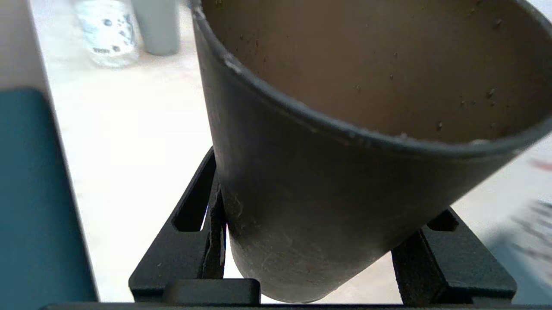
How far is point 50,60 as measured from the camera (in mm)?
446

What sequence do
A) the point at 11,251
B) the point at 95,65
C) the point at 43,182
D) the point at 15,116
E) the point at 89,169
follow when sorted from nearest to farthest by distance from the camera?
the point at 89,169 < the point at 95,65 < the point at 11,251 < the point at 43,182 < the point at 15,116

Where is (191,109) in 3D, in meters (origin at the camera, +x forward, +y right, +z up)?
(0.400, -0.121, 0.069)

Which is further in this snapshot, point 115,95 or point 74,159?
point 115,95

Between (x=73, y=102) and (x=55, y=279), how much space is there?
0.342 metres

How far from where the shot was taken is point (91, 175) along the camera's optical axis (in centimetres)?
30.3

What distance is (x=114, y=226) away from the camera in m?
0.266

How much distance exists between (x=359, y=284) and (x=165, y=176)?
22.9 cm

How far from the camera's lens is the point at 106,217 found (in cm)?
27.1

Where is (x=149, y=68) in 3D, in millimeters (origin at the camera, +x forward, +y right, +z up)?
(460, -209, 147)

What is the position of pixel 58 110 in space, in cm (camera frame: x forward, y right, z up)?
(36.7, -28.9, 6.1)

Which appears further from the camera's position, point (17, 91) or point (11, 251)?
point (17, 91)

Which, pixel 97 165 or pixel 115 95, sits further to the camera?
pixel 115 95

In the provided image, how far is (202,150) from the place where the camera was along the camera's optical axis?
34.7cm

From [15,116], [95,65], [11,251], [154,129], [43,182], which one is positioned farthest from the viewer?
[15,116]

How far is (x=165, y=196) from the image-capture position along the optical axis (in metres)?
0.296

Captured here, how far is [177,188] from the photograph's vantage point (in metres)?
0.304

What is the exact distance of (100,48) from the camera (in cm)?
43.9

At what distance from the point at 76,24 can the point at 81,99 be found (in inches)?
10.16

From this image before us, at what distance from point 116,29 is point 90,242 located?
336 mm

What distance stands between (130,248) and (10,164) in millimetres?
650

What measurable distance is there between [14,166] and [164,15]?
550 millimetres

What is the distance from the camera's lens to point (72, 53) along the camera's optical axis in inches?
18.33
